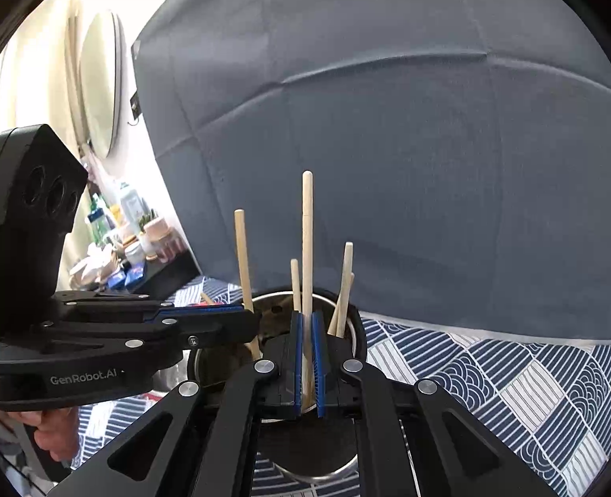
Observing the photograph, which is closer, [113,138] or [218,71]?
[218,71]

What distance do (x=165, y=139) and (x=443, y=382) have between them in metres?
0.591

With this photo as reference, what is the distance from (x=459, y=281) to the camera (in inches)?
9.30

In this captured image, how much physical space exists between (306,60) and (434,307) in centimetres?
32.0

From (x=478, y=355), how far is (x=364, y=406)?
0.270 metres

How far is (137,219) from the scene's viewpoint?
57.1cm

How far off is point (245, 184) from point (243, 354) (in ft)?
0.804

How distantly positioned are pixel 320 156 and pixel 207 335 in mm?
213

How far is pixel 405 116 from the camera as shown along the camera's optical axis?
184 millimetres

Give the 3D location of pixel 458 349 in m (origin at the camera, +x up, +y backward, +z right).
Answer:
(-0.124, -0.243, 0.193)

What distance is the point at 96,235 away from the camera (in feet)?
2.281

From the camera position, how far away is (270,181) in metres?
0.307

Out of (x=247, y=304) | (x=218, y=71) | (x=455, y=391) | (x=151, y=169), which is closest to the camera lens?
(x=247, y=304)

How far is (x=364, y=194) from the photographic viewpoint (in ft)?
0.818

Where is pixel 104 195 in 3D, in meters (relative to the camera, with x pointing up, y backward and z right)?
(0.238, -0.767, -0.862)

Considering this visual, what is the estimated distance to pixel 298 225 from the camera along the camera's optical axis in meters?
0.322

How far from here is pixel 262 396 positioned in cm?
6.7

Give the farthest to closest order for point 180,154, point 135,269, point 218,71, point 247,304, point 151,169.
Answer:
point 135,269, point 151,169, point 180,154, point 218,71, point 247,304

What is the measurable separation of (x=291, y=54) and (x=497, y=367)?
424 millimetres

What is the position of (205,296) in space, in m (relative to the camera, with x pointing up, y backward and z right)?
(-0.095, -0.457, -0.202)

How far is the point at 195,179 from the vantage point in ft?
1.300

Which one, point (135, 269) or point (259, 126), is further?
point (135, 269)

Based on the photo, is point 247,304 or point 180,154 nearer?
point 247,304
